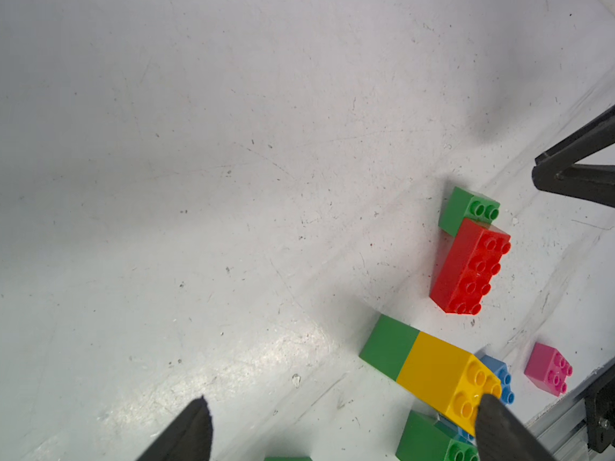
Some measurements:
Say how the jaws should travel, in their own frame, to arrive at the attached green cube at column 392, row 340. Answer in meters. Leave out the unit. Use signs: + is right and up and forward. [0.040, -0.085, 0.106]
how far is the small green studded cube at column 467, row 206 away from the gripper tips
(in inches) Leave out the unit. 8.1
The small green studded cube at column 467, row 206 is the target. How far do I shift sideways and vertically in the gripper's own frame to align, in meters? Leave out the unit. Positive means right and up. [0.102, -0.031]
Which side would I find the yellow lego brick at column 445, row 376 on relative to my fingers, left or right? right
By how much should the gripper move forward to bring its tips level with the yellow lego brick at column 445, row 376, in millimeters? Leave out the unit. 69
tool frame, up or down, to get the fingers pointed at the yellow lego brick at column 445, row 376 down
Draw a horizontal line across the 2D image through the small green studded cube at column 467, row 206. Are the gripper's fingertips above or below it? below
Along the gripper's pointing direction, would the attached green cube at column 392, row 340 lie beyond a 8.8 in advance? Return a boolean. false
